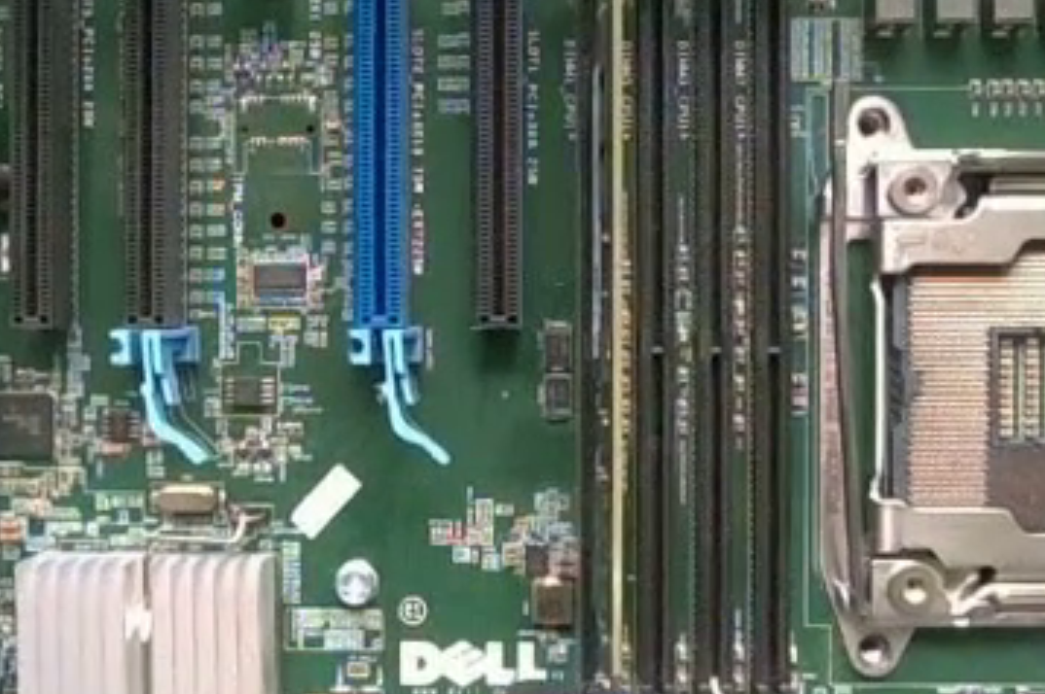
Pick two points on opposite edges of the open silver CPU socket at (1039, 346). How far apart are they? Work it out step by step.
True size ≈ 8.4 cm
Edges: (1039, 153), (1039, 625)
Size in pixels = 625 − 153 = 472 px
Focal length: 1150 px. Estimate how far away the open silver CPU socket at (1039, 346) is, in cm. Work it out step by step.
Distance from the camera = focal length × true size / size in pixels = 1150 × 8.4 / 472 = 20.5 cm
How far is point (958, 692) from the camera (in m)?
0.207
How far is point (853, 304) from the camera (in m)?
0.206
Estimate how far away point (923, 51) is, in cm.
20.7
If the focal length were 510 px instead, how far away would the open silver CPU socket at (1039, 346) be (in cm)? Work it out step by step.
Distance from the camera = focal length × true size / size in pixels = 510 × 8.4 / 472 = 9.1 cm
